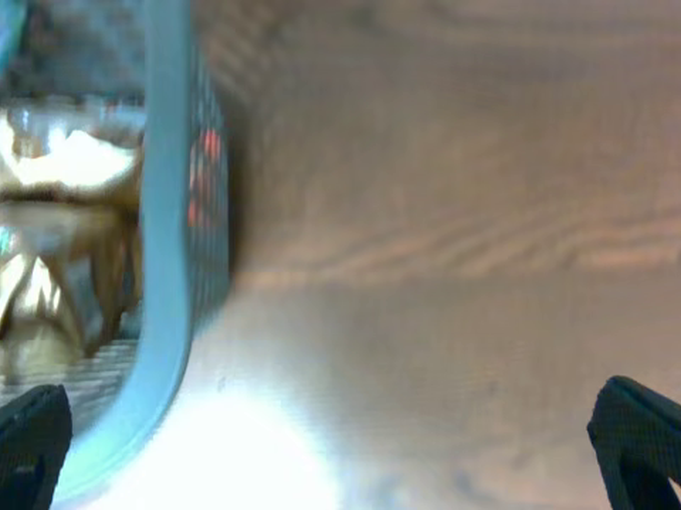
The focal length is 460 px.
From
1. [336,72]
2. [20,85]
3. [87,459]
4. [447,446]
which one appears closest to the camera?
[87,459]

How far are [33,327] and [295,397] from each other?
0.769ft

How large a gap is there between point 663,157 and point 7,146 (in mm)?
580

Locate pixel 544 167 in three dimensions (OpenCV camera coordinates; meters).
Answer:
(0.199, -0.085, 0.457)

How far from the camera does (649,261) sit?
447 millimetres

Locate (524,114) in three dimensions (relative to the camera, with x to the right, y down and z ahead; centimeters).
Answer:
(18.2, -14.0, 46.2)

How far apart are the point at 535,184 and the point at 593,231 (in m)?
0.071

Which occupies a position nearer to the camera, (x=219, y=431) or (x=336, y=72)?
(x=219, y=431)

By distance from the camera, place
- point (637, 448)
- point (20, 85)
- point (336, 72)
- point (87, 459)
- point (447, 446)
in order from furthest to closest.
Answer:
point (336, 72) > point (447, 446) > point (20, 85) > point (87, 459) > point (637, 448)

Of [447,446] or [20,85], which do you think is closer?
[20,85]

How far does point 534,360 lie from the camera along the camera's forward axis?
17.25 inches

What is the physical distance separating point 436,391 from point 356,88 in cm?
30.8

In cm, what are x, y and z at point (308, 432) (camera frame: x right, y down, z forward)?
(-3.0, 16.8, 43.2)

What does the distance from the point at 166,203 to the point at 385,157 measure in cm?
31.7

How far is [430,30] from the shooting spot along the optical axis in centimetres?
47.2

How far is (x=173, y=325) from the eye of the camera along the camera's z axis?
16.6 centimetres

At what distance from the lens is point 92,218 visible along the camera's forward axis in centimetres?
33.2

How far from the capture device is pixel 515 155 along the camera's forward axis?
1.504ft

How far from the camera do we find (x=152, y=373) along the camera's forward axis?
0.540 ft

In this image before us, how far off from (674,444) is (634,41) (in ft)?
1.719

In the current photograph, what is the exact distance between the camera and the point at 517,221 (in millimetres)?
452

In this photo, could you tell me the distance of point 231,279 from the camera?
446 millimetres
